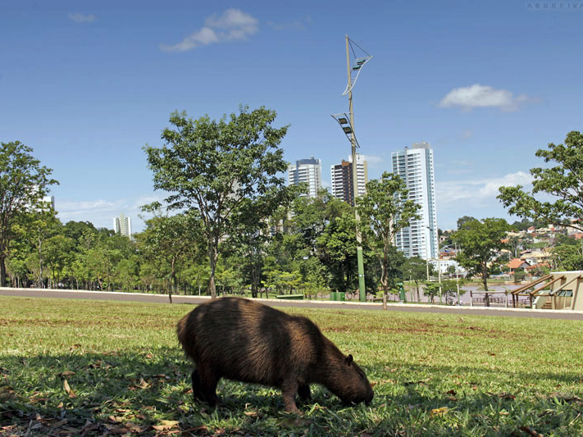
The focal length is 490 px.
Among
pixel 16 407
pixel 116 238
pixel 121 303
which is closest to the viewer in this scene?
pixel 16 407

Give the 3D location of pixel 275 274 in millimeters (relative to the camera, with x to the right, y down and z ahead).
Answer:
(-1457, 4972, 43803)

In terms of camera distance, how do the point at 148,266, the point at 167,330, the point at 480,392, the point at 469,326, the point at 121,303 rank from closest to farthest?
the point at 480,392 < the point at 167,330 < the point at 469,326 < the point at 121,303 < the point at 148,266

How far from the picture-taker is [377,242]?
25.2 metres

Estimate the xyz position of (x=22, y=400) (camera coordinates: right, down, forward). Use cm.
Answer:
(-222, 151, 409)

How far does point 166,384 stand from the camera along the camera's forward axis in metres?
4.84

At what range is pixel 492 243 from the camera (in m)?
42.0

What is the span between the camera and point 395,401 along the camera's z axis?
14.7 feet

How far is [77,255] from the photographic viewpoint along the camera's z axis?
2140 inches

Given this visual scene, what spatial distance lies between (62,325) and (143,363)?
231 inches

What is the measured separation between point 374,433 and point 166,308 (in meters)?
16.5

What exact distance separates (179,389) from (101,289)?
5953cm

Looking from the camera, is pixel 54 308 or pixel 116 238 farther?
pixel 116 238

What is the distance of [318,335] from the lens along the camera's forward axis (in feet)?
14.1

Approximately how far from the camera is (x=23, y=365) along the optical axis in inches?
209

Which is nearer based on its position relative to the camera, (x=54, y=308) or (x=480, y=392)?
(x=480, y=392)

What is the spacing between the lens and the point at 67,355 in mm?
6165

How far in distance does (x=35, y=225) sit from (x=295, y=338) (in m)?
40.3

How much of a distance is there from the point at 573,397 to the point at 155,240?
72.9 ft

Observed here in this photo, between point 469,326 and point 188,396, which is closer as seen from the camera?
point 188,396

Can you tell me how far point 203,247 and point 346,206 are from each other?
878 inches

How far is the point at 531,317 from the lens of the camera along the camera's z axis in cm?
2025

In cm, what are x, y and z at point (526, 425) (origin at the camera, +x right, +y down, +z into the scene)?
(185, 163, 383)
